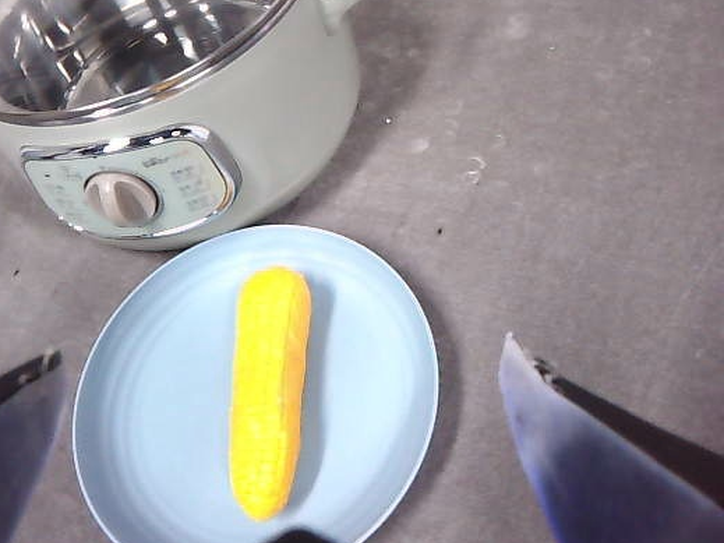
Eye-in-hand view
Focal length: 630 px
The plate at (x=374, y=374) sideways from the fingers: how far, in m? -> Right 0.046 metres.
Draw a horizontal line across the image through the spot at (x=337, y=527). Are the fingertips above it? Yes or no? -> Yes.
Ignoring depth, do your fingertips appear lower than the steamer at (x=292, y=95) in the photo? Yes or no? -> Yes.
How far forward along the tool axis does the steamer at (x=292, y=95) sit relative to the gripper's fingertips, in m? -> 0.244 metres.
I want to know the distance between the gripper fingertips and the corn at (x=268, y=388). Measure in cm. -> 18.6 centimetres.
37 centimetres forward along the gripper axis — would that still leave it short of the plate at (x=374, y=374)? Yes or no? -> No.
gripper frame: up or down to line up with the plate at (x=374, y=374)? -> Down.
